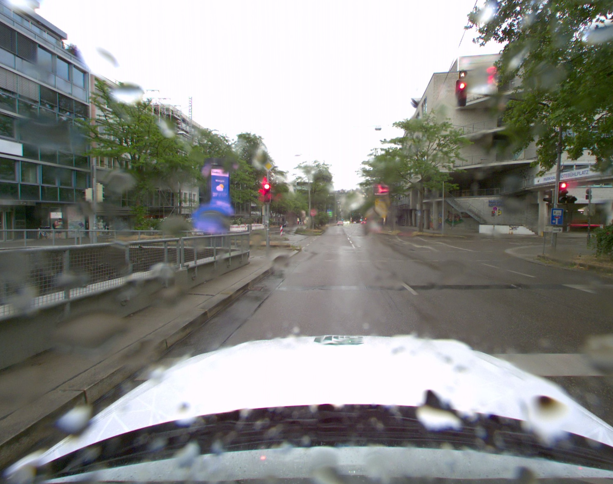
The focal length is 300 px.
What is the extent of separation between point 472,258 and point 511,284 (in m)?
5.97

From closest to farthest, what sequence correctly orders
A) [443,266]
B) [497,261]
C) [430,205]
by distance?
[443,266] → [497,261] → [430,205]

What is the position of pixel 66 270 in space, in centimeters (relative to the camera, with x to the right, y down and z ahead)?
(-276, 31, 379)

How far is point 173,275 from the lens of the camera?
616cm

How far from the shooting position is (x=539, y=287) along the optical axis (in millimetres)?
6589

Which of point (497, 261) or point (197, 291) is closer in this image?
point (197, 291)

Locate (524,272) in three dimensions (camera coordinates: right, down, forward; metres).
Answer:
(6.72, 0.94, 8.66)

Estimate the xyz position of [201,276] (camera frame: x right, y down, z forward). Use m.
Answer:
(-2.42, 0.77, 7.35)

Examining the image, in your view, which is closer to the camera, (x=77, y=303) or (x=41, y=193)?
(x=77, y=303)

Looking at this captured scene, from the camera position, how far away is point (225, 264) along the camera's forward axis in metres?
8.70

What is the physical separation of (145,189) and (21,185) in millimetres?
7894

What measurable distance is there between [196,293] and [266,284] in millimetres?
2036

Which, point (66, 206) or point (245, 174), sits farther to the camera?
point (245, 174)

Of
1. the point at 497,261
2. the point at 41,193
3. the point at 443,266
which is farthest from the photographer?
the point at 41,193

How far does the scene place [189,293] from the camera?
21.0 ft

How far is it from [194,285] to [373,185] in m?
36.2

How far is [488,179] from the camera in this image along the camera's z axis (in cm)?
4867

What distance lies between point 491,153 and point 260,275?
137ft

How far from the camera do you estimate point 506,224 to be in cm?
3344

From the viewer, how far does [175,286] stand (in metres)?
6.20

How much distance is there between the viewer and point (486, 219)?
1461 inches

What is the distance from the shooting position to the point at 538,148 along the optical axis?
44.2ft

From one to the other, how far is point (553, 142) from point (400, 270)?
9.35 m
